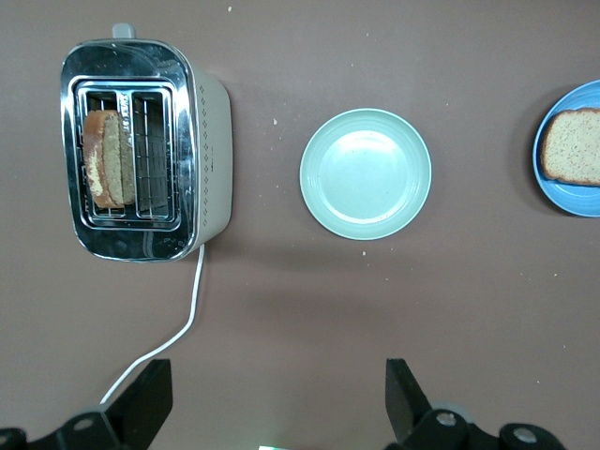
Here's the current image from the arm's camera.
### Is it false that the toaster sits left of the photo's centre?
no

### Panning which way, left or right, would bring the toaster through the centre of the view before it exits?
left

